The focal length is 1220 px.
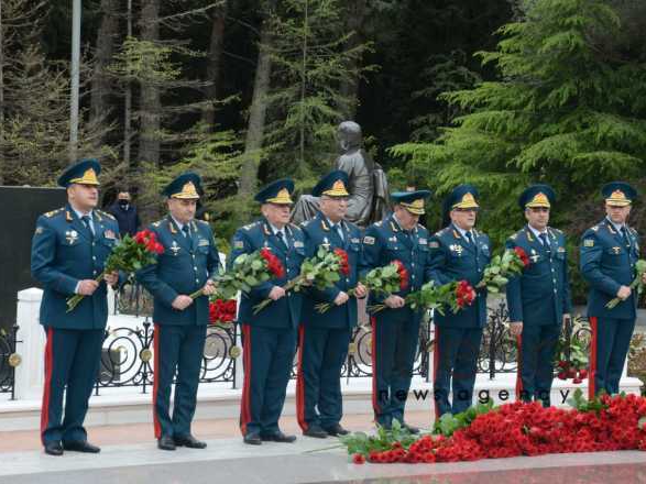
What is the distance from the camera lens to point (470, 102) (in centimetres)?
3164

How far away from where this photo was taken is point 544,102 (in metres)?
27.0

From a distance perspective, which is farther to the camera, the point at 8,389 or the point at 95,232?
the point at 8,389

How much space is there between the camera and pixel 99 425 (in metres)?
10.7

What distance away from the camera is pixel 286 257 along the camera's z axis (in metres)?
9.73

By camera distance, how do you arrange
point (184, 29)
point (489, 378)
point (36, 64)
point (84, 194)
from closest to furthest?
point (84, 194) → point (489, 378) → point (36, 64) → point (184, 29)

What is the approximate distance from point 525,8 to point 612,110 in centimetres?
318

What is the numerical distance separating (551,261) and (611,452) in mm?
2218

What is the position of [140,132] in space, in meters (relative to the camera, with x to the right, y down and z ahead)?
(-4.70, -2.81, 31.27)

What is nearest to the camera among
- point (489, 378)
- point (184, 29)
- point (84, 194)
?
point (84, 194)

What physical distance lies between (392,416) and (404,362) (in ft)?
1.52

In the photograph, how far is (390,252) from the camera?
10.2 m

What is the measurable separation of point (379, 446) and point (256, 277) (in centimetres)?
156

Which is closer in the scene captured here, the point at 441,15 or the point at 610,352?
the point at 610,352

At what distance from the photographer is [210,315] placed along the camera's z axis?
10266 millimetres

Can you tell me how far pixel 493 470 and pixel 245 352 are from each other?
238cm

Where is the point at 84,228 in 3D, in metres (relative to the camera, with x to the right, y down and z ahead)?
(-1.77, -0.10, 9.01)

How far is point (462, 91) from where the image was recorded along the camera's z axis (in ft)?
96.7

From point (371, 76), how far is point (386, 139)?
2.02 meters

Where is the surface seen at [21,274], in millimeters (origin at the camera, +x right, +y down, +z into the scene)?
(-3139, 338, 12665)

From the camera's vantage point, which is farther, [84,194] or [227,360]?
[227,360]

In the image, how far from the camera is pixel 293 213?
57.3ft

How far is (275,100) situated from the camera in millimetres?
33532
